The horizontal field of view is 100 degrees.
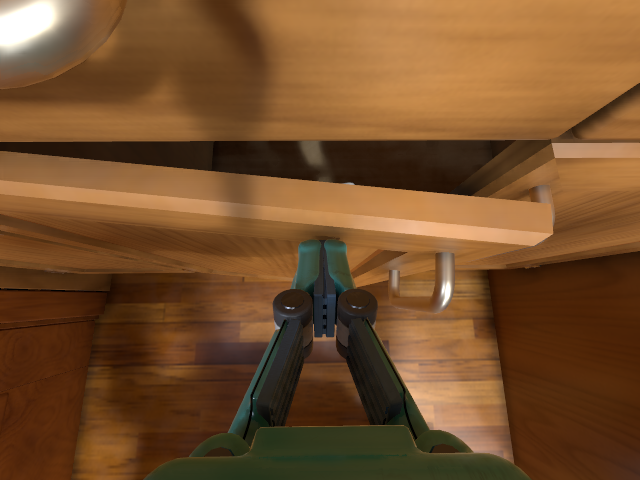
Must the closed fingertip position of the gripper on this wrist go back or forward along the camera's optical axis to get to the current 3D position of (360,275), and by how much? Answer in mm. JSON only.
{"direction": "forward", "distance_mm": 209}

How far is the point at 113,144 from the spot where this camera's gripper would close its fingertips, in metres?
0.417

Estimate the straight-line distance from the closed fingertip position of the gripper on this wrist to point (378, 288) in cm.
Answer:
71.0

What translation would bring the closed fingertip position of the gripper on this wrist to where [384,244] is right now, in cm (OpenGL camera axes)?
(3.5, 1.4, -1.5)

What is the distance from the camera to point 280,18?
0.211ft

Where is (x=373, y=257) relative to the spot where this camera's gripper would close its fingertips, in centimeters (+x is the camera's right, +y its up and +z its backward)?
(4.6, 0.1, -10.4)

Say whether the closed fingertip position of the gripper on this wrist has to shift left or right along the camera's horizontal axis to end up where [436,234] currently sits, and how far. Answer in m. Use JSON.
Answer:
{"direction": "right", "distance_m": 0.052}

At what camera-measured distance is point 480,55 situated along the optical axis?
0.075m

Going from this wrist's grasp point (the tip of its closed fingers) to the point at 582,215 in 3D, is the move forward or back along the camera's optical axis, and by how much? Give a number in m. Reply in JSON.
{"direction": "forward", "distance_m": 0.115}

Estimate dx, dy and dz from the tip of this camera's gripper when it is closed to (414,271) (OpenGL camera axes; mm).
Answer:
(88, -13, -117)

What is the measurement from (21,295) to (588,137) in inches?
34.69

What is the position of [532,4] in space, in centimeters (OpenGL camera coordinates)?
(4.9, 5.4, -6.2)

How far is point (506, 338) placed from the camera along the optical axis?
0.744 m

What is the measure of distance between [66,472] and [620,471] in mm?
1197

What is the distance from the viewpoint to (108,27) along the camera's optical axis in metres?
0.042

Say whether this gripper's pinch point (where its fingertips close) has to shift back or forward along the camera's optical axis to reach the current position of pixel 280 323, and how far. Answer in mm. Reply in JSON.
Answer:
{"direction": "back", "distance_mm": 39}

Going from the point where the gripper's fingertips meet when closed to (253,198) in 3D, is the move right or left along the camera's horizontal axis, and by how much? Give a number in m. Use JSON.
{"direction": "left", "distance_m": 0.031}

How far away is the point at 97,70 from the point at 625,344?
733mm

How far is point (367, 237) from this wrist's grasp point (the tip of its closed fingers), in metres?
0.029

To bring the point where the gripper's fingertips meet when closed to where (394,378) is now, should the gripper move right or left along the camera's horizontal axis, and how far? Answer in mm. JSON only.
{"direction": "right", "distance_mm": 19}
